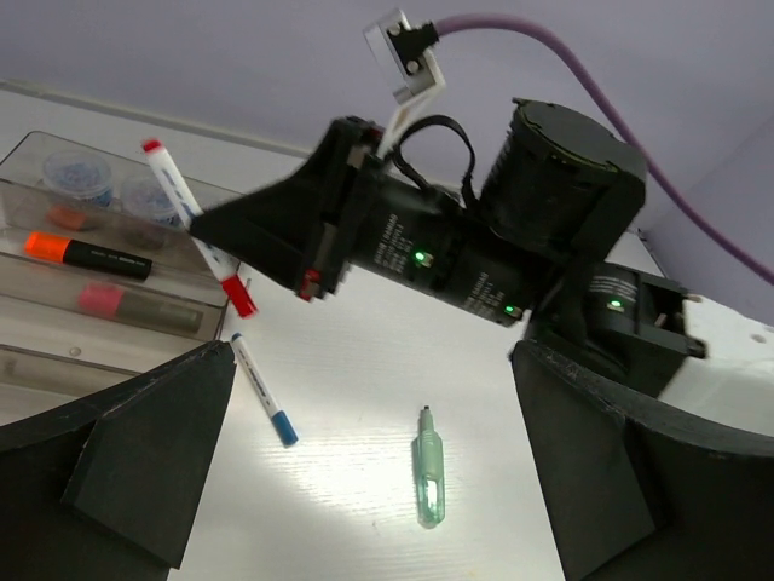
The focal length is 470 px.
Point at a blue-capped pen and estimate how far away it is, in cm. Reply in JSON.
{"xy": [286, 432], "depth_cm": 42.8}
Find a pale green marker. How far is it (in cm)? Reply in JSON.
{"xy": [428, 447], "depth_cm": 48.0}
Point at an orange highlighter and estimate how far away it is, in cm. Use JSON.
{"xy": [46, 247], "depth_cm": 43.2}
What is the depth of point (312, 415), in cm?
45.3
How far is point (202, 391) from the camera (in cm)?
12.7
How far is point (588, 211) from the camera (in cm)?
22.3
